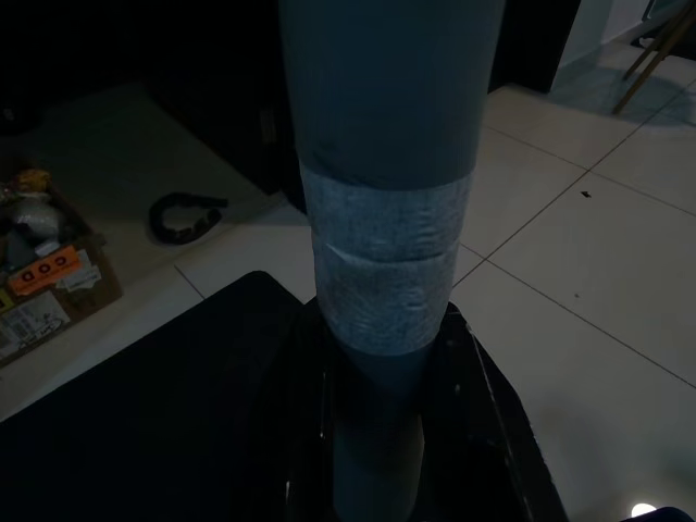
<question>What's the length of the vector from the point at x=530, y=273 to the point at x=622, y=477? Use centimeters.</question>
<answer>45 cm</answer>
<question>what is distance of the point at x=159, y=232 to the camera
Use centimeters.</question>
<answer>114 cm</answer>
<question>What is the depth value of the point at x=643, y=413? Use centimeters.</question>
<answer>82 cm</answer>
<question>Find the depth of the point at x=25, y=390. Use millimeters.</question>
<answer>868 mm</answer>
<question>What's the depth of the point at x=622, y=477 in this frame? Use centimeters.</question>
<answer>76 cm</answer>
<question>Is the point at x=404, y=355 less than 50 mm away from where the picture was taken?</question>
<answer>no</answer>
